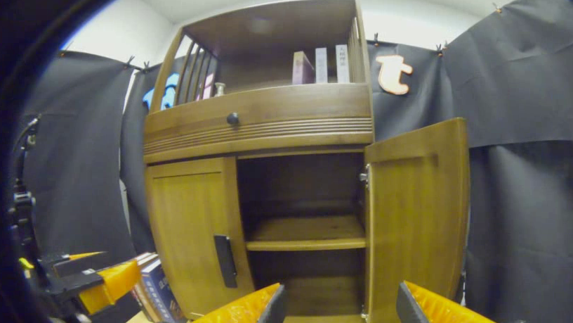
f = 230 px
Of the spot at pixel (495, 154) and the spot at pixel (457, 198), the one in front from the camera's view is the spot at pixel (457, 198).
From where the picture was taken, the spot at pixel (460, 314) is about 0.06 meters away.
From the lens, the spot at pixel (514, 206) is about 0.46 meters away.
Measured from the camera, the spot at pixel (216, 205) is 0.47 meters away.
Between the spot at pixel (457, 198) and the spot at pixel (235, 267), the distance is 0.48 meters.
